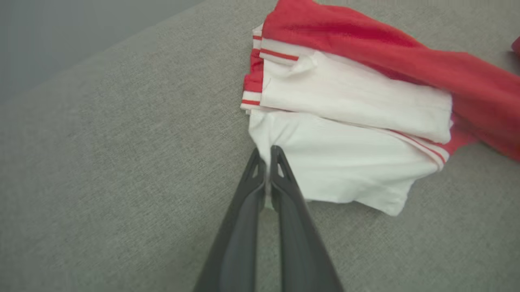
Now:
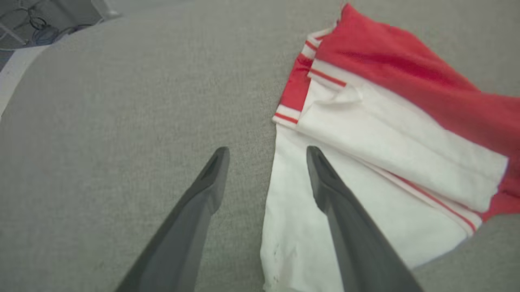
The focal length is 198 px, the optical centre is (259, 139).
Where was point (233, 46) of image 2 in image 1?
[75, 170]
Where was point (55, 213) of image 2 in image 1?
out of view
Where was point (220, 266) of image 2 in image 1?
out of view
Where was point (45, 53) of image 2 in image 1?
out of view
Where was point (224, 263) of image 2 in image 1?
out of view
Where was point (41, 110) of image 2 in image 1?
out of view
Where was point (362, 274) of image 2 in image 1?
on the gripper
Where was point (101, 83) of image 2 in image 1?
out of view
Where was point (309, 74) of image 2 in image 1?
moved
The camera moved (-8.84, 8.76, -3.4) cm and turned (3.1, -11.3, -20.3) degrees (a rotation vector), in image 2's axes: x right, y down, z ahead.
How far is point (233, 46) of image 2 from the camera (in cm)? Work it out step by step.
Same point in image 1: (75, 170)
Lens distortion: too large to triangulate
Estimated depth: about 21.4 cm
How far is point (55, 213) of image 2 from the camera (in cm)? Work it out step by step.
Same point in image 1: out of view, so can't triangulate
Estimated depth: about 15.4 cm
